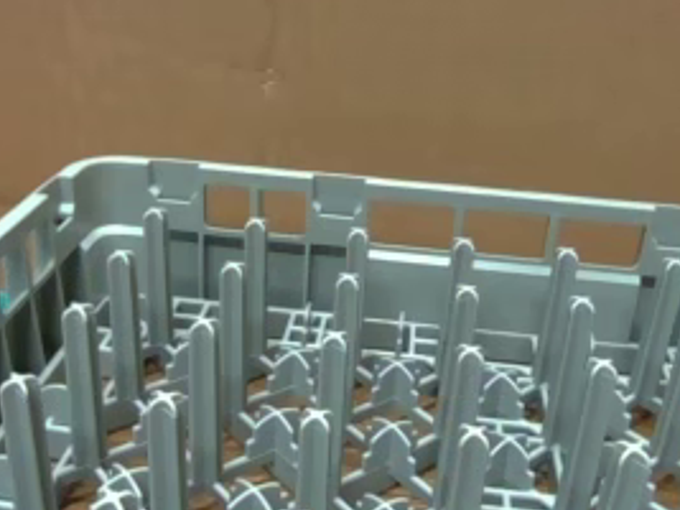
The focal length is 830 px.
0.9 m: is pixel (29, 327) farther than that from the camera? Return a boolean.
Answer: false
0.3 m: is pixel (357, 269) farther than that from the camera? Return a boolean.
Answer: true
0.9 m: is pixel (525, 371) farther than that from the camera? Return a boolean.
Answer: false
1 m: is pixel (128, 422) farther than that from the camera? Return a boolean.
Answer: false
1 m: is pixel (365, 235) farther than that from the camera? Return a boolean.
Answer: false
0.9 m: is pixel (110, 414) farther than that from the camera? Return a boolean.
Answer: false
depth of pixel (531, 322)
Answer: That's 0.479 m.
